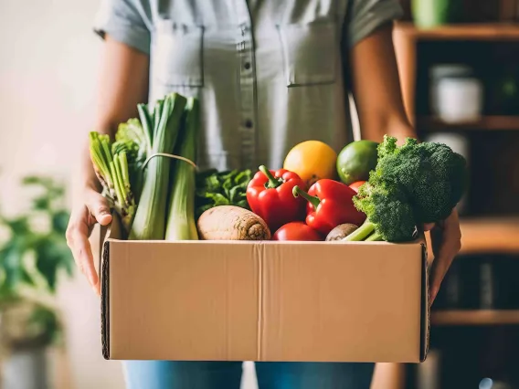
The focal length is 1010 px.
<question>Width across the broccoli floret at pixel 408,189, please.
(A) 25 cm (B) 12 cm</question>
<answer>B</answer>
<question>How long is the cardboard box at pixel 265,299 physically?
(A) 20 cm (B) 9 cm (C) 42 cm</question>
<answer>C</answer>
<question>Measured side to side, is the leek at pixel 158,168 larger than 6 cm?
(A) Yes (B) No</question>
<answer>B</answer>
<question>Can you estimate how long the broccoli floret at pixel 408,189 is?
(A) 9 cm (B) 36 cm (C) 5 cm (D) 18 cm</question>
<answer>D</answer>
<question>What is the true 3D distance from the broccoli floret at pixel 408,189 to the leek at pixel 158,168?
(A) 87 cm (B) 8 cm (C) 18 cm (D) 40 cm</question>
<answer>D</answer>
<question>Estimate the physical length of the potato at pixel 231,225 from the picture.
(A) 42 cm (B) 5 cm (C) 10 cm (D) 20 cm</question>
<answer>C</answer>
